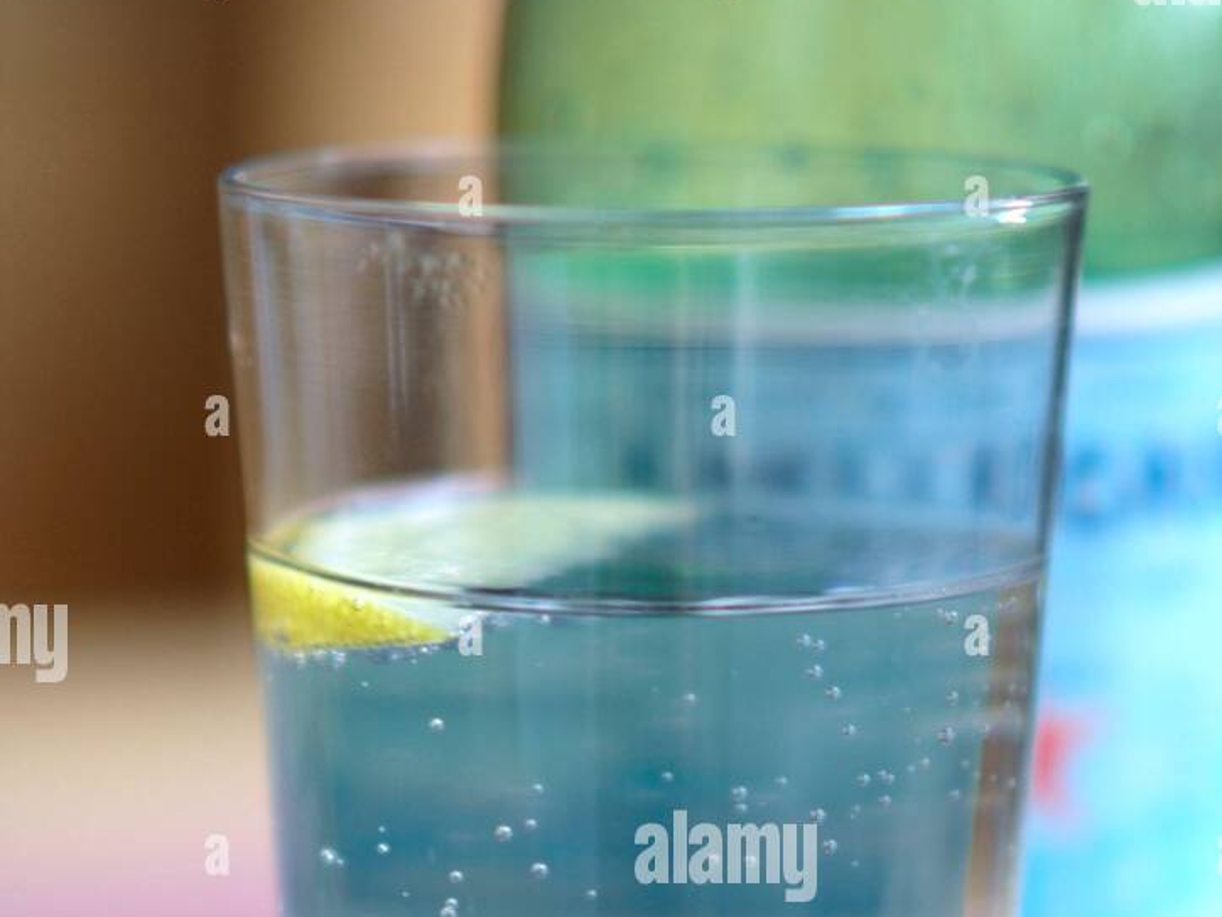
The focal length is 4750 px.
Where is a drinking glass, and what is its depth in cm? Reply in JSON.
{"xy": [643, 873], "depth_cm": 37.6}
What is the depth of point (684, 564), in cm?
38.3
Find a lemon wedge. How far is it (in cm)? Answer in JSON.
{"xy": [437, 558], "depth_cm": 38.9}
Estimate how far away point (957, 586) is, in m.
0.386
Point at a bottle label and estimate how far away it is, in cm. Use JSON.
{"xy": [1160, 713], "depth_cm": 44.8}
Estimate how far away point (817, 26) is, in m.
0.485
